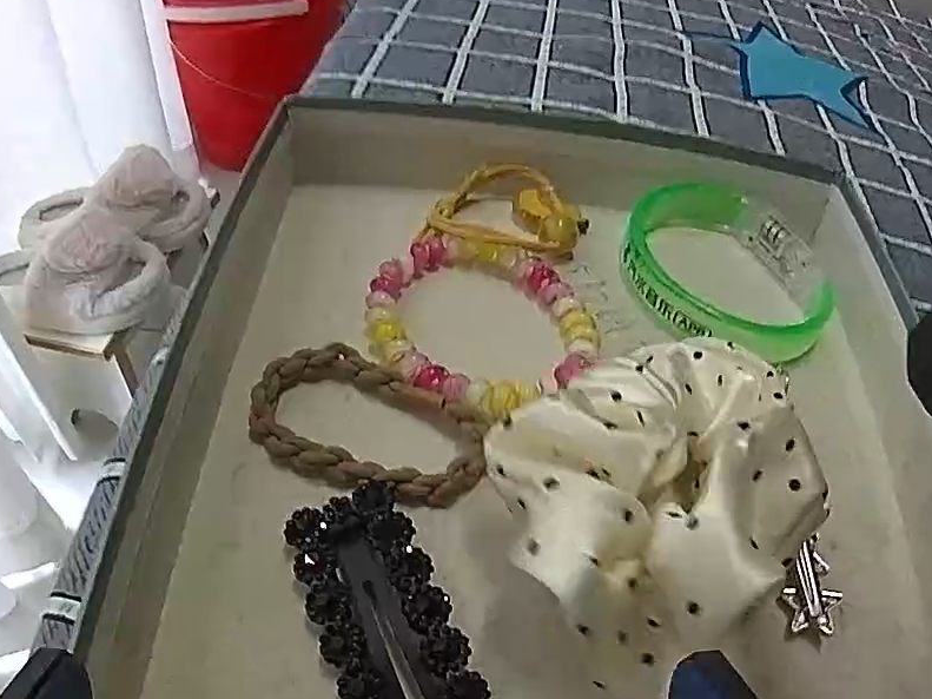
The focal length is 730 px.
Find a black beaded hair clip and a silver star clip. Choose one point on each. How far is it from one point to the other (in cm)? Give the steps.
Black beaded hair clip: at (394, 646), depth ≈ 15.3 cm
Silver star clip: at (813, 610), depth ≈ 15.9 cm
Difference in the image plane ≈ 10.7 cm
Depth difference = 15.9 − 15.3 = 0.6 cm
Distance = √(difference in the image plane² + depth difference²) = √(10.7² + 0.6²) = 10.7 cm
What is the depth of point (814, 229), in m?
0.232
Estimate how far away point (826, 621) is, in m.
0.158
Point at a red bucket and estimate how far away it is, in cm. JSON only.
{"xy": [243, 55], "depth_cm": 97.2}
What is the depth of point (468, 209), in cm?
24.5
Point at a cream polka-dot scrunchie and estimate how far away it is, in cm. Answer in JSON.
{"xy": [662, 487], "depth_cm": 13.7}
